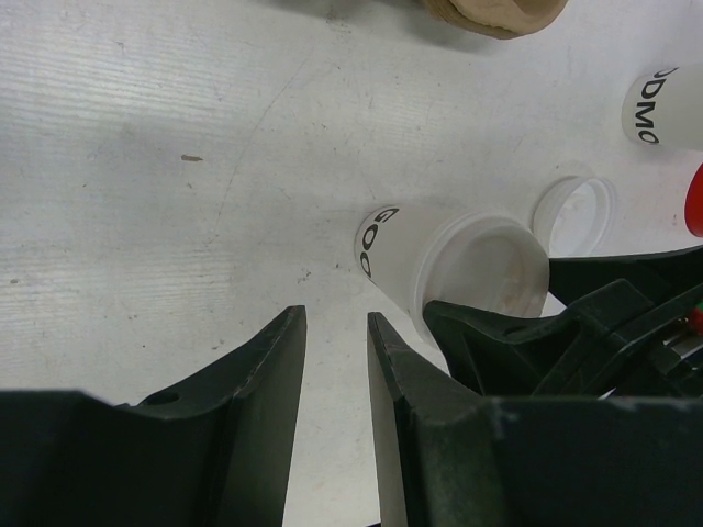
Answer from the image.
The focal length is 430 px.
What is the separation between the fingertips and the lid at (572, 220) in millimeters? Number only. 339
